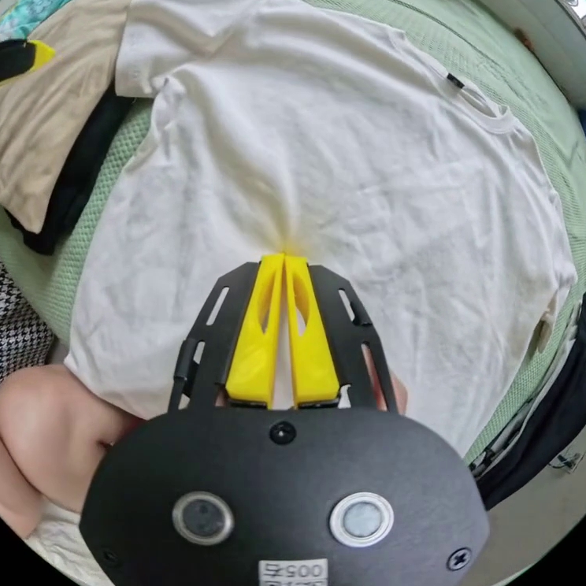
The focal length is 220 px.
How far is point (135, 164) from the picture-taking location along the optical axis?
0.134 meters

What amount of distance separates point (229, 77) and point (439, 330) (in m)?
0.289

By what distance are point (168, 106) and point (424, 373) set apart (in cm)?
31.9

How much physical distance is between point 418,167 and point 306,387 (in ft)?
0.605

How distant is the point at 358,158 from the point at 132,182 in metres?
0.185

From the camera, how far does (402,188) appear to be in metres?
0.148

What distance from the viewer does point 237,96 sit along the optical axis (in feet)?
0.429

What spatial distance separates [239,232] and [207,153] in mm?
69

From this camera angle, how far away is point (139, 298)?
0.148m

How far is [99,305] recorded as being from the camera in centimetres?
14.6

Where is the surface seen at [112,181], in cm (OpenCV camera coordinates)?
(-16.1, -9.2, 13.7)

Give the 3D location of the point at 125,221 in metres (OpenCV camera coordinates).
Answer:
(-0.135, -0.053, 0.139)

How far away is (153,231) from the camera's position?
14.2 centimetres

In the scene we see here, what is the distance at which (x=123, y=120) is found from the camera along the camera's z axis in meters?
0.122

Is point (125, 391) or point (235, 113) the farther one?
point (125, 391)

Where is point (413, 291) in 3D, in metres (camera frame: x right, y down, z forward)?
(0.096, 0.001, 0.161)

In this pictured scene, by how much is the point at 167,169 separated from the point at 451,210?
238 mm

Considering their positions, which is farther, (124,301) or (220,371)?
(124,301)

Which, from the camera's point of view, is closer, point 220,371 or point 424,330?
point 220,371

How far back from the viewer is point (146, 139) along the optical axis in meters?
0.130

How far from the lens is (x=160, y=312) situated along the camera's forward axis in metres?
0.151
